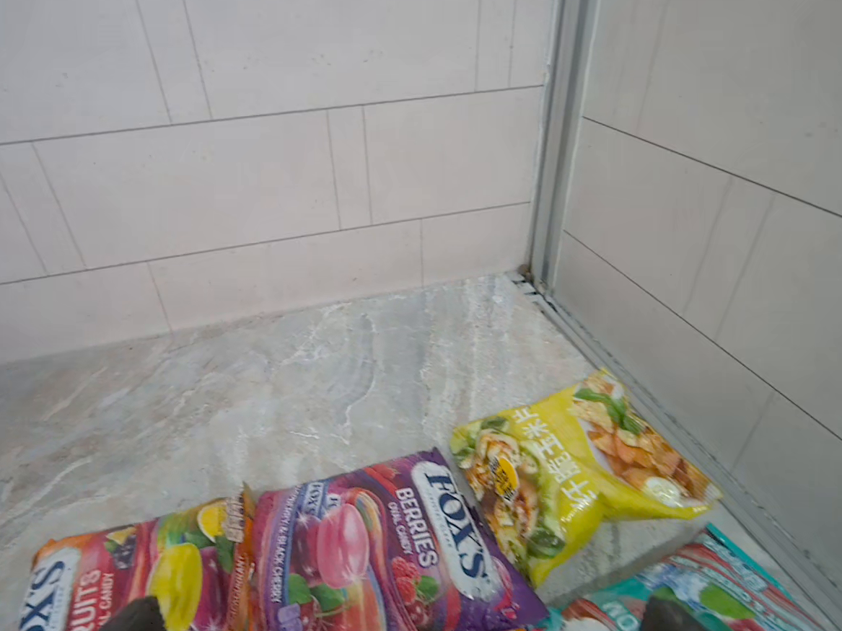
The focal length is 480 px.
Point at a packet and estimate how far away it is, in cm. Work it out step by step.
Position in the image: (381, 575)
Edge pixels: (253, 608), (483, 530)
Span in the image = √((483 − 253)² + (608 − 530)²) = 243 px
Physical span ≈ 14.1 cm
Depth = focal length × physical span ÷ span in the image = 480 × 14.1 ÷ 243 = 27.9 cm
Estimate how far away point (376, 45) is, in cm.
47.3
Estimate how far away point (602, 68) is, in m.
0.477
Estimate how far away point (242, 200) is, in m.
0.517
